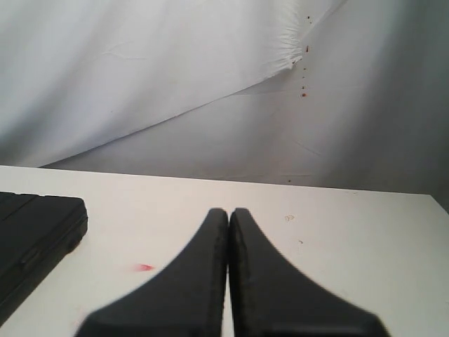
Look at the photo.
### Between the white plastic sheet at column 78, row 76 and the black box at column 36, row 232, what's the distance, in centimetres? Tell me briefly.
Straight line: 55.3 cm.

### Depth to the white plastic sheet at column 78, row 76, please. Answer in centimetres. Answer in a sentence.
It's roughly 87.6 cm from the lens.

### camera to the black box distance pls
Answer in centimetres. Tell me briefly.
42.7 cm.

